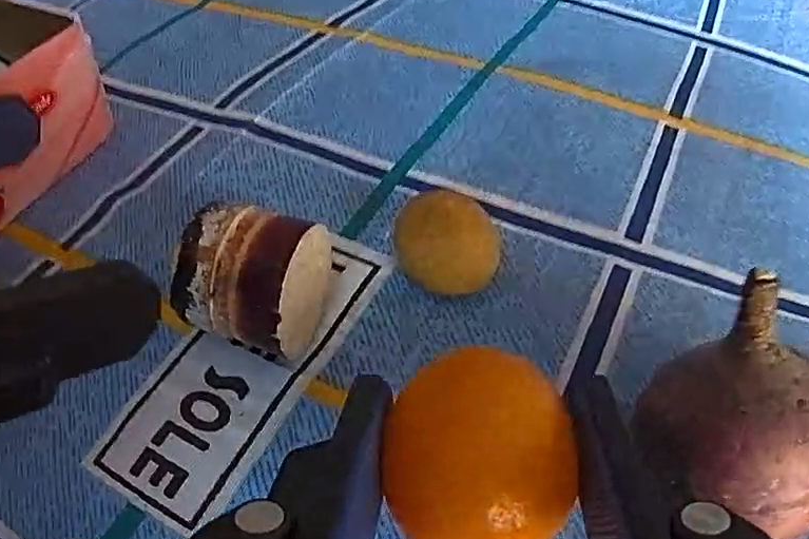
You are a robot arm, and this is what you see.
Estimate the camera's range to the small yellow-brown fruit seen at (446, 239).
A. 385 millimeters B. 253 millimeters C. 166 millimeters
C
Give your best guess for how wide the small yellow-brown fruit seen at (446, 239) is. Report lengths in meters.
0.027 meters
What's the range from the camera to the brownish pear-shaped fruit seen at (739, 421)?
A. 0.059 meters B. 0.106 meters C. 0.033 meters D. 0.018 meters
B
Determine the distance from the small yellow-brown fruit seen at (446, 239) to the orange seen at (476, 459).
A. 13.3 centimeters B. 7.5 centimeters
B
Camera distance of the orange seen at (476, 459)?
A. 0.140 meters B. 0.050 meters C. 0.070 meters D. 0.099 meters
D
